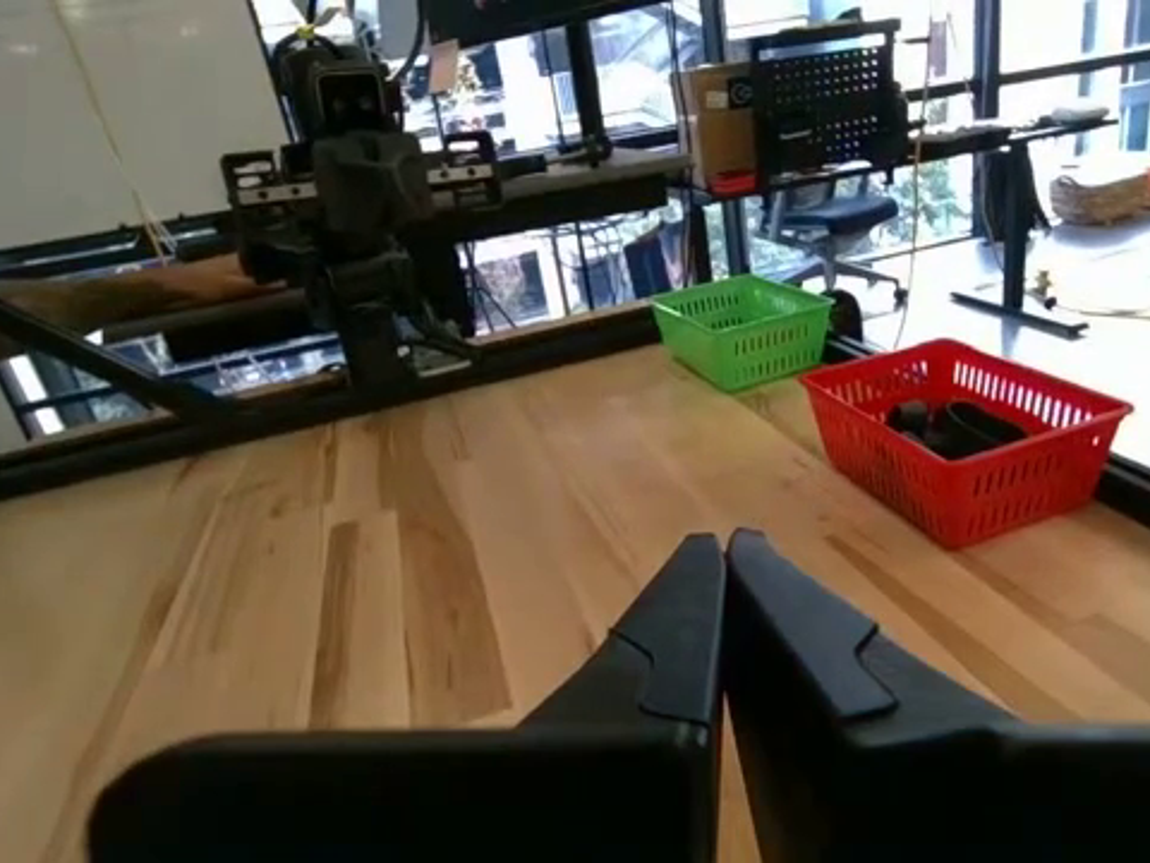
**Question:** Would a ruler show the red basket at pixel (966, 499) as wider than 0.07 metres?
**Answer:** Yes

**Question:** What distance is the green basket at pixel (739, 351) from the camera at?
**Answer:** 61.4 centimetres

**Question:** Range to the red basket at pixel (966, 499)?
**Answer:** 37.3 centimetres

